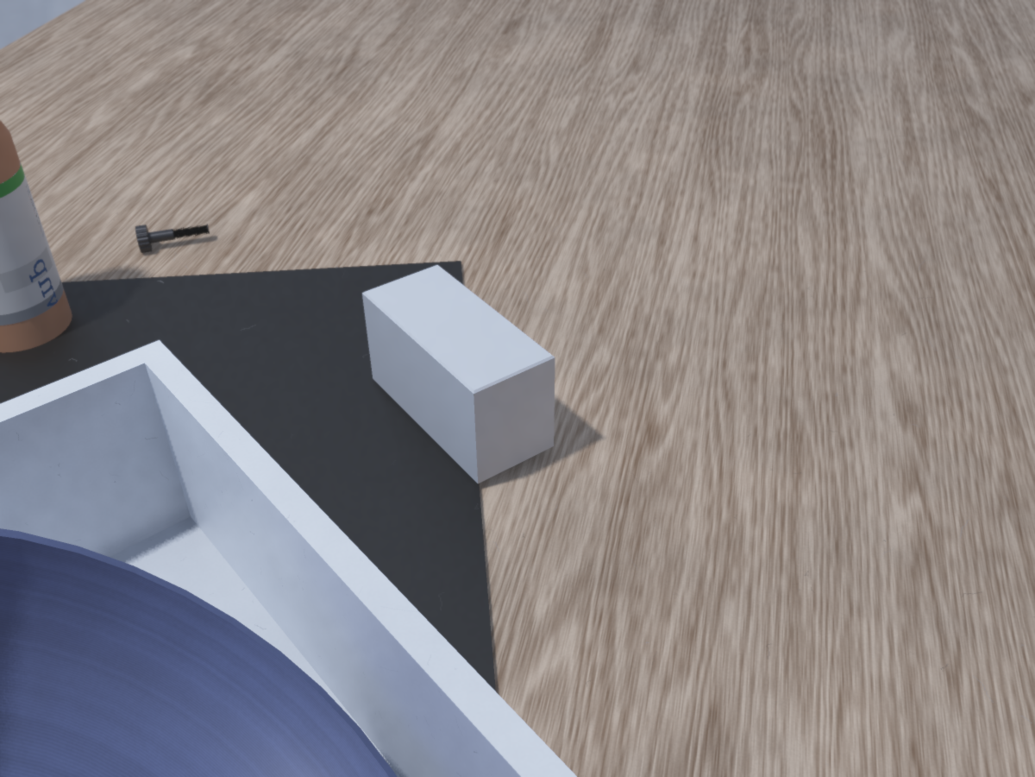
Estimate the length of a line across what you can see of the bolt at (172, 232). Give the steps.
Actual size ≈ 3.7 cm
Edges: (137, 239), (208, 227)
Size in pixels = √((208 − 137)² + (239 − 227)²) = 72 px
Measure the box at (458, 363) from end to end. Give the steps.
Actual size ≈ 9.6 cm
Edges: (381, 286), (545, 449)
Size in pixels = √((545 − 381)² + (449 − 286)²) = 231 px
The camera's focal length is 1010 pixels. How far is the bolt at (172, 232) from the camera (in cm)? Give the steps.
Depth = focal length × actual size / size in pixels = 1010 × 3.7 / 72 = 51.9 cm
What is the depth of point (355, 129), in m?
0.67
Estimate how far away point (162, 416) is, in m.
0.35
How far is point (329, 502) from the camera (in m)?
0.39
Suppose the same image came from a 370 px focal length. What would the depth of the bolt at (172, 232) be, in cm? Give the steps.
Depth = focal length × actual size / size in pixels = 370 × 3.7 / 72 = 19.0 cm
